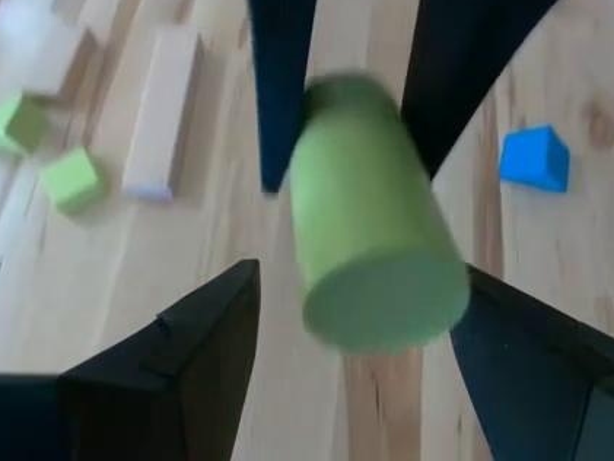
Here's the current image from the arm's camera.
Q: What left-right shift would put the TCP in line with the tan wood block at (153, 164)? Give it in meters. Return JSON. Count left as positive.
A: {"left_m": 0.116}
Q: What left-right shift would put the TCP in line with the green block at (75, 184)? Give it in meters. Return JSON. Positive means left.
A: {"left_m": 0.160}
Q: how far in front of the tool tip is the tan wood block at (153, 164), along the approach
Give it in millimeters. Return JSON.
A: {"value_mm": 196}
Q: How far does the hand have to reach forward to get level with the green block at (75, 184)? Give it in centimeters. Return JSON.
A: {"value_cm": 18.0}
